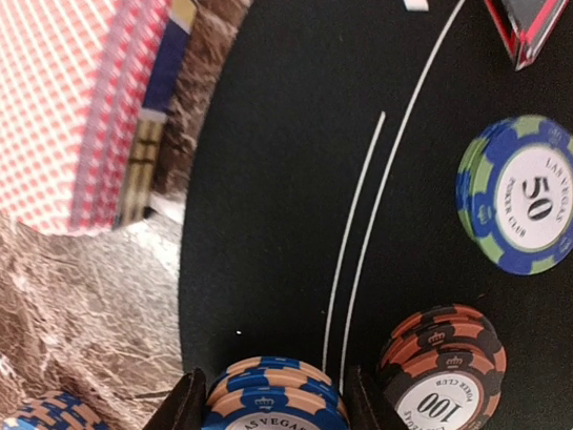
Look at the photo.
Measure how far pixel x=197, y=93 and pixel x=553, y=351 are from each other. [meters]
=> 0.144 m
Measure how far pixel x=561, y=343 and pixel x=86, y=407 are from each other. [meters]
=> 0.181 m
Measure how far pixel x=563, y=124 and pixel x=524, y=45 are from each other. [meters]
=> 0.027 m
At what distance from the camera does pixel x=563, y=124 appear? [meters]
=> 0.084 m
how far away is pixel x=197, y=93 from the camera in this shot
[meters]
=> 0.094 m
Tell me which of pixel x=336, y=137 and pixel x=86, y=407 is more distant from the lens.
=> pixel x=86, y=407
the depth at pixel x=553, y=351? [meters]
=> 0.096 m
